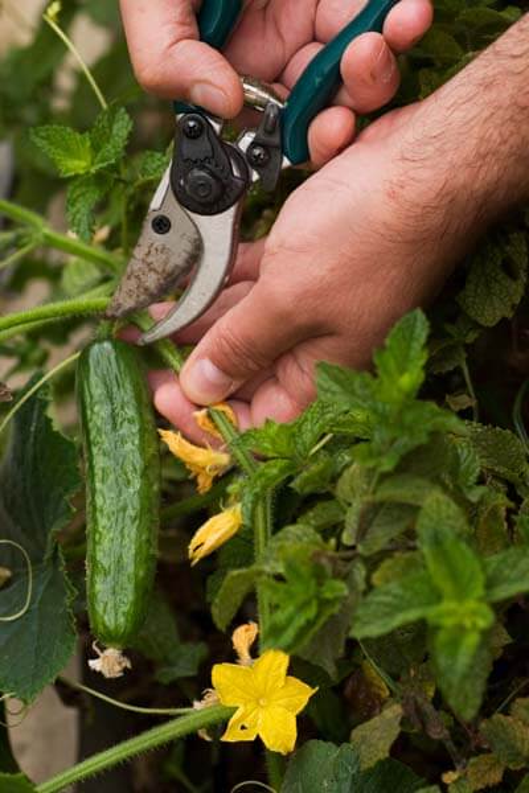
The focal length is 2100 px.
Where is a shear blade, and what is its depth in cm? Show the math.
Location: (158, 255)
Opposite edges: (121, 317), (168, 171)
Apparent size = sqrt((168 - 121)**2 + (317 - 171)**2) = 153 px
True size ~ 6.7 cm
Depth = focal length * true size / apparent size = 2100 * 6.7 / 153 = 92.0 cm
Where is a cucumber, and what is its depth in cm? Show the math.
Location: (119, 494)
Opposite edges: (117, 341), (119, 674)
Apparent size = sqrt((119 - 117)**2 + (674 - 341)**2) = 333 px
True size ~ 14.1 cm
Depth = focal length * true size / apparent size = 2100 * 14.1 / 333 = 88.9 cm
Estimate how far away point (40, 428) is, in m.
0.94
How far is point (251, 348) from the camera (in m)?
0.88
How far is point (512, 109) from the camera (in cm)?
81.3
